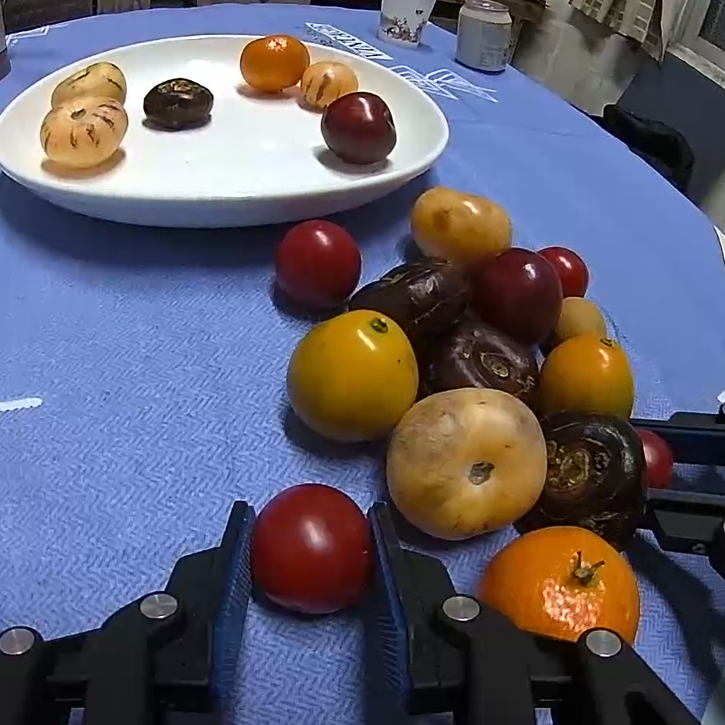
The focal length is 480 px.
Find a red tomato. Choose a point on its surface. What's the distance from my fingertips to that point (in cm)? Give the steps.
Where the fingertips would meet: pixel (310, 521), depth ≈ 13.1 cm
Red tomato: pixel (311, 535), depth ≈ 10.5 cm
Ahead = object depth − fingertip depth = 10.5 − 13.1 = -2.6 cm
Right of the fingertips ≈ 0.0 cm
Down from the fingertips ≈ -0.4 cm
Total distance = √(ahead² + right² + down²) = √((-2.6)² + 0.0² + (-0.4)²) = 2.6 cm
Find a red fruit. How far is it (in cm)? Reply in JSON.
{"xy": [519, 293], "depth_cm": 15.8}
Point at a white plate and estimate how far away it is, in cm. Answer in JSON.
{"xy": [259, 163], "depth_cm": 22.9}
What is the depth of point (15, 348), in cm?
15.1
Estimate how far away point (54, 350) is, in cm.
15.3
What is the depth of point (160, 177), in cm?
21.1
